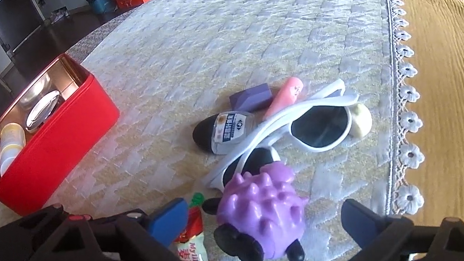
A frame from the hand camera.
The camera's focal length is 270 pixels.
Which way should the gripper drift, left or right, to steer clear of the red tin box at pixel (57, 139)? right
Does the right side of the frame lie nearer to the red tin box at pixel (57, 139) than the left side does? no
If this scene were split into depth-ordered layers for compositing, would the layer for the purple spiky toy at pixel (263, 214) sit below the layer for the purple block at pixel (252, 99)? no
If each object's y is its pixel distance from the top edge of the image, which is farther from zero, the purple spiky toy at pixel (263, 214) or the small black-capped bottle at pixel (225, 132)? the purple spiky toy
